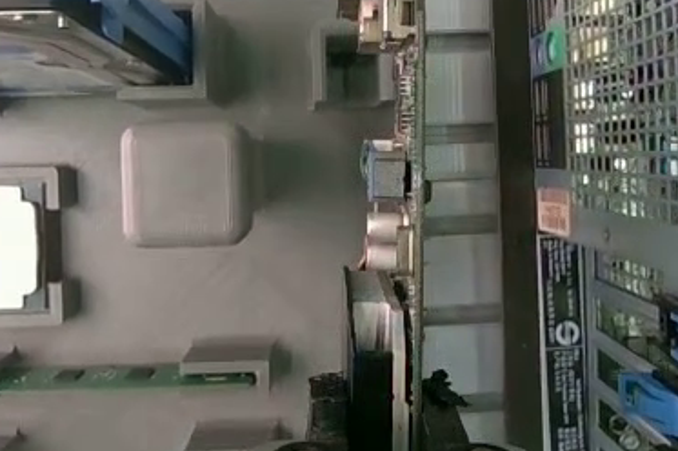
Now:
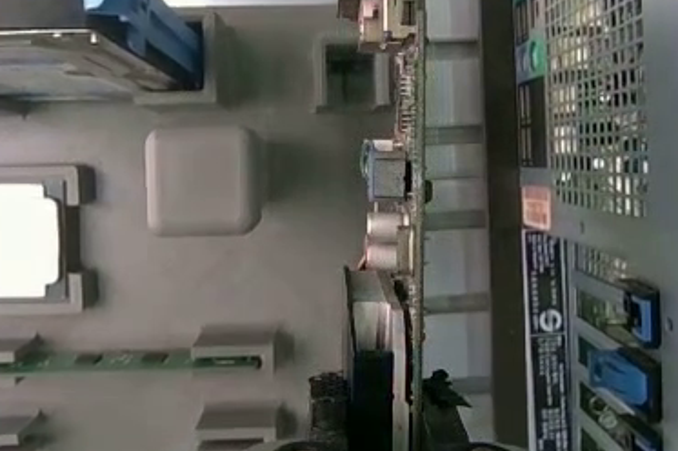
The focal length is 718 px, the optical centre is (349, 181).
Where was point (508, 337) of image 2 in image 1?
[521, 350]
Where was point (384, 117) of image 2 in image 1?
[386, 114]
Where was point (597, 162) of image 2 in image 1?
[617, 163]
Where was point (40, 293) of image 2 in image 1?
[18, 304]
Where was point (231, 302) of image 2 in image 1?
[224, 313]
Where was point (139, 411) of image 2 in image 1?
[124, 431]
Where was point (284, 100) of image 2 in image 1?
[281, 96]
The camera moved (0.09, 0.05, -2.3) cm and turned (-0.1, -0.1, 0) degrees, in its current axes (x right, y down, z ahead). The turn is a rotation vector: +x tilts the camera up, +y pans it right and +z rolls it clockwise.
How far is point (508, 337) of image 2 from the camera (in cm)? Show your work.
Match in image 1: (521, 350)
Lens distortion: small
With the camera's turn undone = (521, 350) rotated by (0.1, 0.1, 0) degrees = (522, 349)
Parallax in x = 522 − 508 = 14 px
Pixels from centre = 522 − 349 = 173 px
Depth = (focal length × move right − pixels from centre × move ahead) ÷ parallax = (718 × 0.09 − 173 × (-2.3)) ÷ 14 = (64.62 − (-397.9)) ÷ 14 = 462.52 ÷ 14 = 33.0 cm
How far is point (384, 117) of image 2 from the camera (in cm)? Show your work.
Match in image 1: (386, 114)
Lens distortion: small
With the camera's turn undone = (386, 114) rotated by (0.1, 0.1, 0) degrees = (387, 113)
Parallax in y = 113 − 117 = -4 px, too small to triangulate
Depth by eye ≈ 33.2 cm
